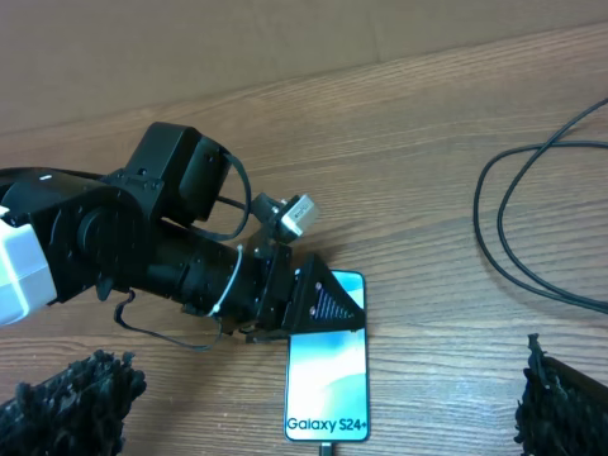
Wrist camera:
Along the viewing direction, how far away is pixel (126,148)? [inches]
26.0 in
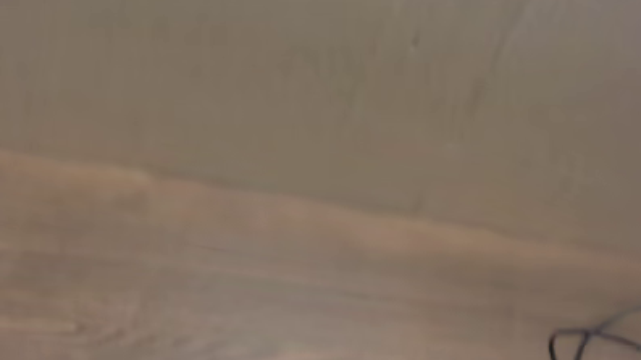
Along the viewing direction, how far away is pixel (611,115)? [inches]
27.5 in
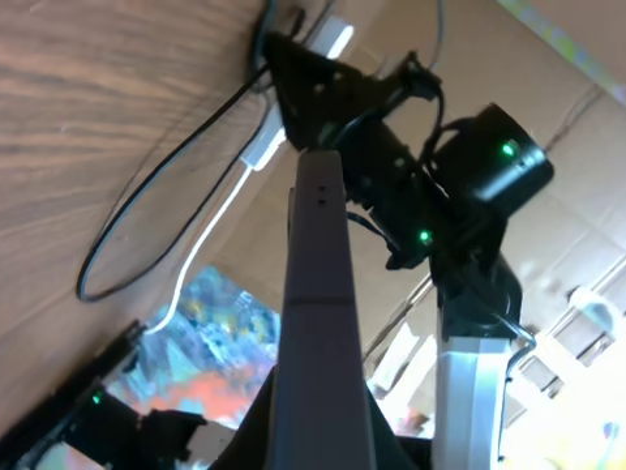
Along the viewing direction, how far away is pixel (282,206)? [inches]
38.9 in
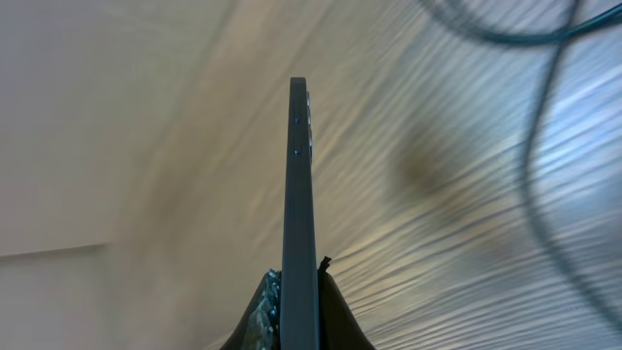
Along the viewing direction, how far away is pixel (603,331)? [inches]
7.3 in
